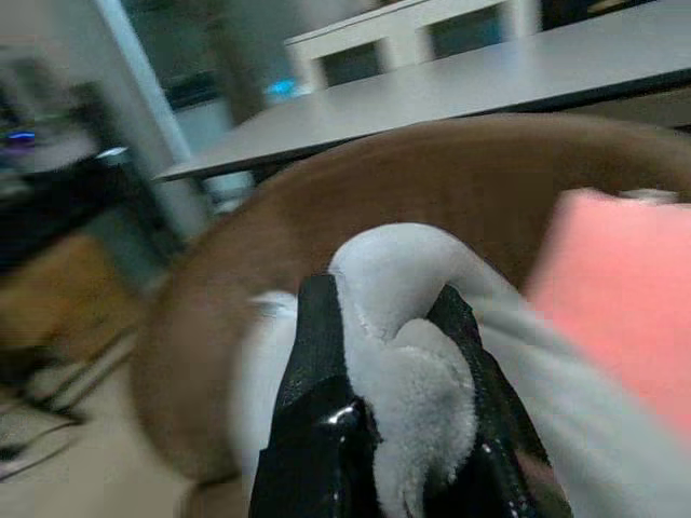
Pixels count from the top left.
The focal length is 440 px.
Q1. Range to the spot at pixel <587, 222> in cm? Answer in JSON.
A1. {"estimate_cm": 45.4}

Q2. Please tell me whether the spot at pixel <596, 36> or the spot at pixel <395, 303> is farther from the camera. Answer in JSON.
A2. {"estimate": "spot at pixel <596, 36>"}

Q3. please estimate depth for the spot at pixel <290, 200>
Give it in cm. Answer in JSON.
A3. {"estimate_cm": 72.0}

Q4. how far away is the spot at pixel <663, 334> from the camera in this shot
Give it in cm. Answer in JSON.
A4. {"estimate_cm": 34.8}

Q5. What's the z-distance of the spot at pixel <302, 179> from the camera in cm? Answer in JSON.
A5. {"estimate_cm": 73.3}

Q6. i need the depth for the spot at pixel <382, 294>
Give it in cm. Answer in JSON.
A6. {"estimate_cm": 6.9}

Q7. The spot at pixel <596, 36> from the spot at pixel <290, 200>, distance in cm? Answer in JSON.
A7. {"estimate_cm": 73.8}

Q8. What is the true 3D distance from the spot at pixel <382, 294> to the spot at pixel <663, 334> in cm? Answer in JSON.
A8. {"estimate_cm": 37.9}

